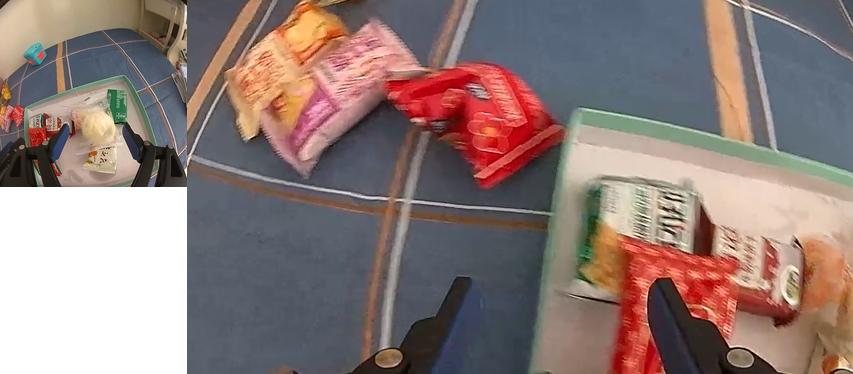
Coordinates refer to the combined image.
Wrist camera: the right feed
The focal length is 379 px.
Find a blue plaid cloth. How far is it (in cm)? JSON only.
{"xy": [624, 26], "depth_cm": 26.6}
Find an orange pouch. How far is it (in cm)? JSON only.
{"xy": [285, 62], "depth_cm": 19.4}
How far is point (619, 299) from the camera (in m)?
0.164
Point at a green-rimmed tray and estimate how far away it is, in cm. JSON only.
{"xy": [739, 149], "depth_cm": 20.8}
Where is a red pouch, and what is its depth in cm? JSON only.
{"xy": [483, 117], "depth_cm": 17.5}
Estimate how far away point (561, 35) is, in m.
0.255
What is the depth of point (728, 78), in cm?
26.3
